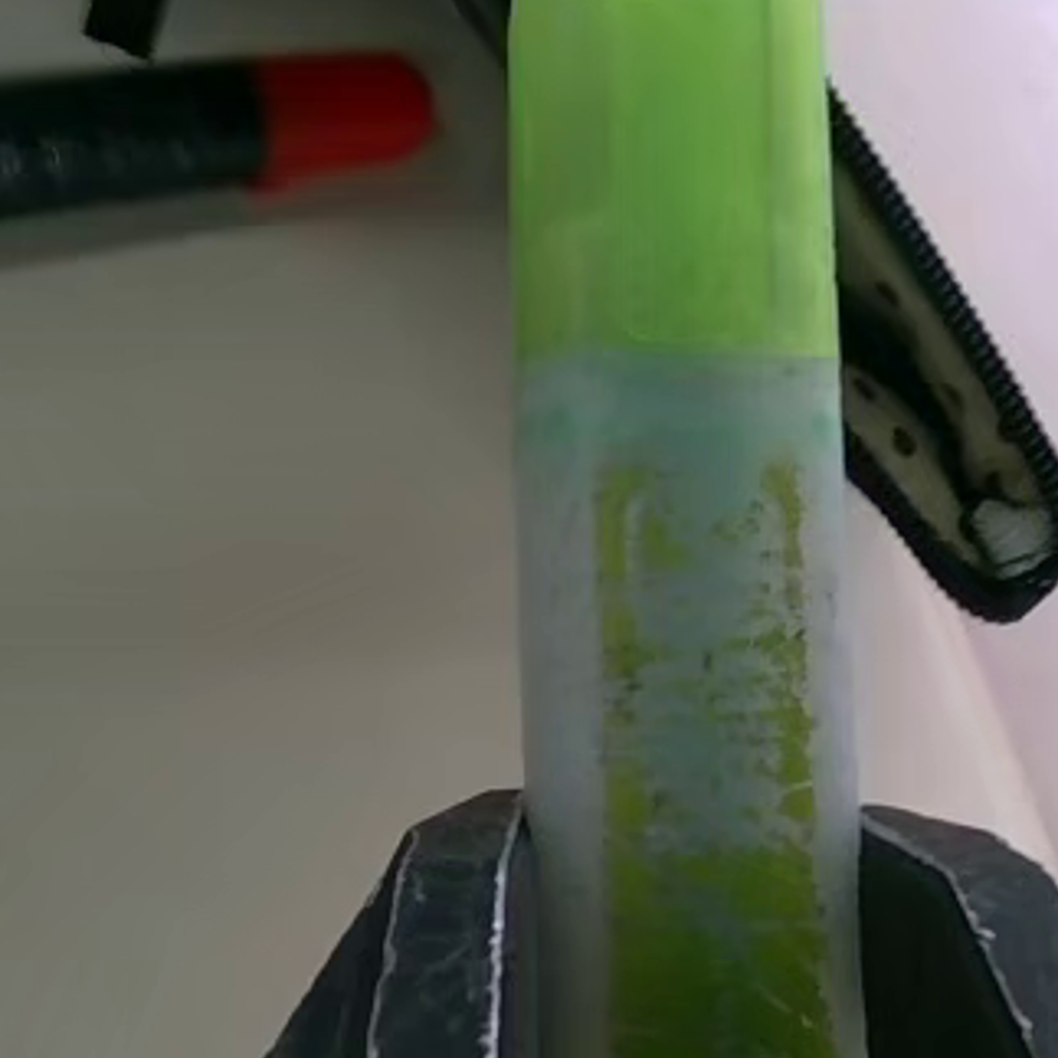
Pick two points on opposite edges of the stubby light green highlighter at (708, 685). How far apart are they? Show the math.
True span ≈ 2.3 cm
Opposite edges: (526, 692), (847, 680)
Span in the image = √((847 − 526)² + (692 − 680)²) = 321 px
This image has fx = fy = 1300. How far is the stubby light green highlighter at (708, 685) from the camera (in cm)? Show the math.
Depth = focal length × true span / span in the image = 1300 × 2.3 / 321 = 9.3 cm
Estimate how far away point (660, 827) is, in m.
0.088
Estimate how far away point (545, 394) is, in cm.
9.2
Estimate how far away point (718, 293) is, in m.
0.092
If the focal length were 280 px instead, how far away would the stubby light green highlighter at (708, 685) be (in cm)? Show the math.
Depth = focal length × true span / span in the image = 280 × 2.3 / 321 = 2.0 cm
